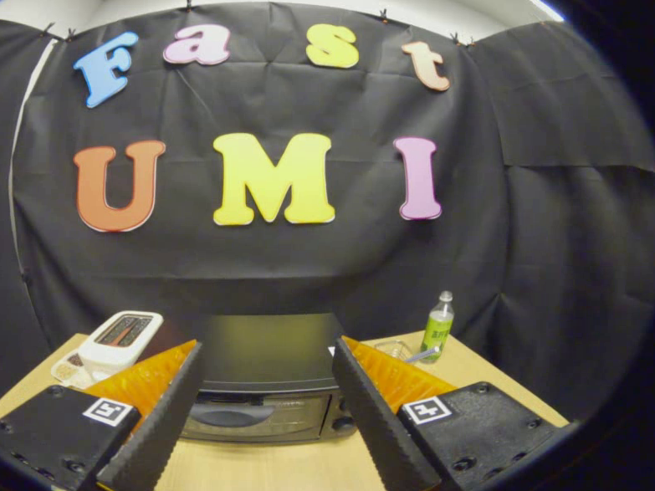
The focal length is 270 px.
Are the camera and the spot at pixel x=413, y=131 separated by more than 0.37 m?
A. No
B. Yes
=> B
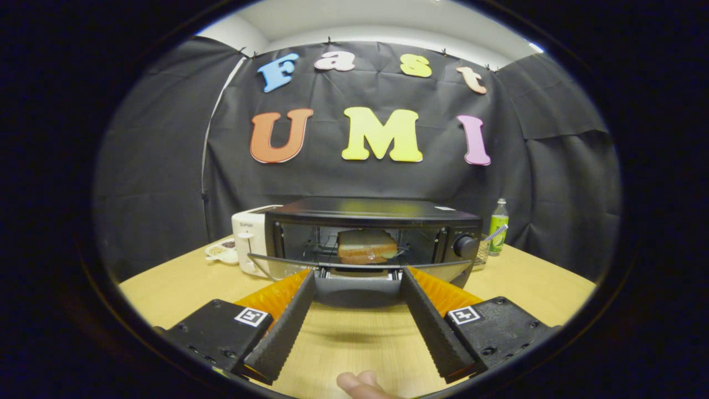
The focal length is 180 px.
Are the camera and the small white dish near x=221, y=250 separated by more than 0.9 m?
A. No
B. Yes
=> A
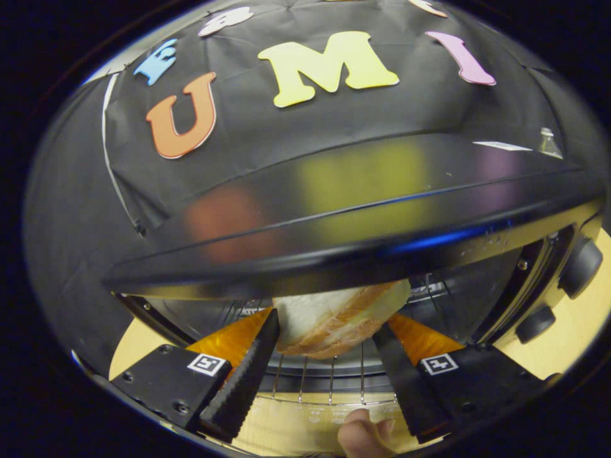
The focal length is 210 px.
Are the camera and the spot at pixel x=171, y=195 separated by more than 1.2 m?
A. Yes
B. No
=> B
